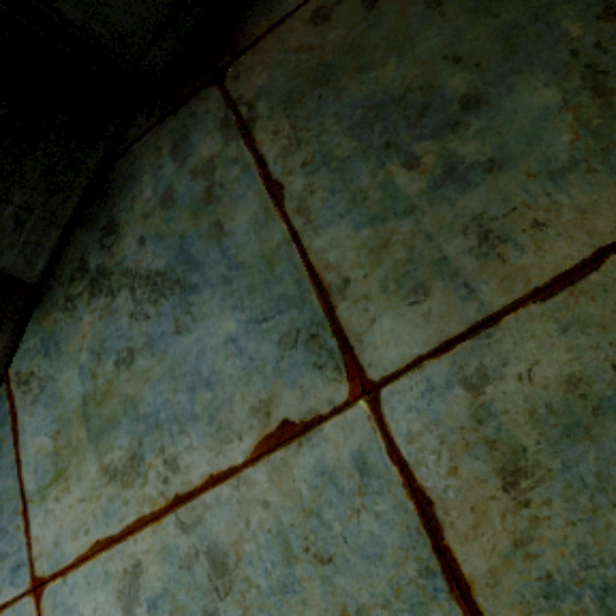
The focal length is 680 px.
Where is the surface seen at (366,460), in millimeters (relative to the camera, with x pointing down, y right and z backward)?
(314, 117, -1641)

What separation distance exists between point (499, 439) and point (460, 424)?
80mm

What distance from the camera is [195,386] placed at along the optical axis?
1905 millimetres

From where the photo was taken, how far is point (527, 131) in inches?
62.8

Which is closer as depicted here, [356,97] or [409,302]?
[409,302]

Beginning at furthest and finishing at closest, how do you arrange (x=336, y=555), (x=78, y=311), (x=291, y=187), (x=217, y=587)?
1. (x=78, y=311)
2. (x=291, y=187)
3. (x=217, y=587)
4. (x=336, y=555)

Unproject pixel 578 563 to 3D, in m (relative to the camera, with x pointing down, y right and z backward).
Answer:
(0.43, 0.47, -1.42)

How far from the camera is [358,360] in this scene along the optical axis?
1693 mm

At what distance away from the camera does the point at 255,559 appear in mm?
1726

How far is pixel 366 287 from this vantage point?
1717mm

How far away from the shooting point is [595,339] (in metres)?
1.46

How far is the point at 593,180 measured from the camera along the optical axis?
1.51 m

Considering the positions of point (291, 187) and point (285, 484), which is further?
point (291, 187)

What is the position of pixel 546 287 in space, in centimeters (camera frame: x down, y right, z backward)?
(-6, 49, -152)

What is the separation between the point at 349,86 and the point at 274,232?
0.46 meters

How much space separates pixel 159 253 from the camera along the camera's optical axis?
2.07 metres

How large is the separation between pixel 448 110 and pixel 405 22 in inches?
12.5

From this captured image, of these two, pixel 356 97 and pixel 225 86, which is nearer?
pixel 356 97

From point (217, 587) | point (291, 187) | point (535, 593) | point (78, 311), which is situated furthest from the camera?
point (78, 311)

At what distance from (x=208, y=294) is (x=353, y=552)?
2.41 feet

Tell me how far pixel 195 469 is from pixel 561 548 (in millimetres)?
855

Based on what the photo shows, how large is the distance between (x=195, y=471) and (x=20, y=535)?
2.14ft

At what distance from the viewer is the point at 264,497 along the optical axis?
1745 mm
